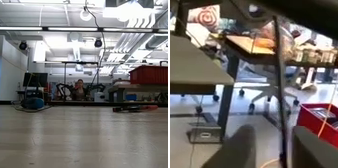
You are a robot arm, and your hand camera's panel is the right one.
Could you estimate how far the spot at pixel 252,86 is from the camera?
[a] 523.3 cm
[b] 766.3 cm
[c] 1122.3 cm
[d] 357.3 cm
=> [d]
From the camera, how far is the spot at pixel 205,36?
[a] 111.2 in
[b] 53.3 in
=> [a]
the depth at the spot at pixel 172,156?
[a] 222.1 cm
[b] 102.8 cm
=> [a]
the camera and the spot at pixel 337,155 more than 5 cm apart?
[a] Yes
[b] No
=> [a]
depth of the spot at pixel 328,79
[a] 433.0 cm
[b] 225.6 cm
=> [a]
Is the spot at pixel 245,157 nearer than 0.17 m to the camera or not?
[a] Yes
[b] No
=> [a]
